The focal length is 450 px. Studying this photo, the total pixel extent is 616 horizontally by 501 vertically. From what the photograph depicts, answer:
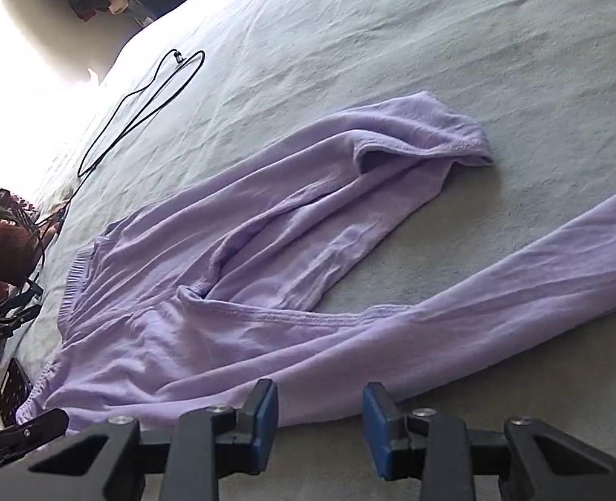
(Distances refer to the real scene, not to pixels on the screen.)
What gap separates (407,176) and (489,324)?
0.103 metres

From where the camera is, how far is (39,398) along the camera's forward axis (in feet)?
1.203

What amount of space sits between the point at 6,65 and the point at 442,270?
2398mm

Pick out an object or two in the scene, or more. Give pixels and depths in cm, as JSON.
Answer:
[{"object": "trousers", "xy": [205, 316], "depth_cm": 25.2}]

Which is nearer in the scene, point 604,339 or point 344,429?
point 604,339

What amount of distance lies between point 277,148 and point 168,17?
57.06 inches

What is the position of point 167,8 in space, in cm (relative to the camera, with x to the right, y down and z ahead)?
(-82.4, -143.4, 229.2)

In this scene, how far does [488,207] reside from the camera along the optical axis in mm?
194

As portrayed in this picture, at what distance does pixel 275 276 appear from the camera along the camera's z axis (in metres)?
0.258

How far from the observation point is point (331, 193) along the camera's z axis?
9.86 inches

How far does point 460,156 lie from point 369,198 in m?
0.056

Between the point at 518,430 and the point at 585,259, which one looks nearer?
the point at 518,430

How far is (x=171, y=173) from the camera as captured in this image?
473 mm

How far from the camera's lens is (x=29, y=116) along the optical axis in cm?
183.7

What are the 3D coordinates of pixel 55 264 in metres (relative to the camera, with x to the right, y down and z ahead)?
(-0.381, 0.016, 0.603)

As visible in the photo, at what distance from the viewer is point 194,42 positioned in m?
0.844

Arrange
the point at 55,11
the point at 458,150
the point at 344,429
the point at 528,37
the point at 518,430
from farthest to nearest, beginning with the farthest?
the point at 55,11 → the point at 528,37 → the point at 458,150 → the point at 344,429 → the point at 518,430

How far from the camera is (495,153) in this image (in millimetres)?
209
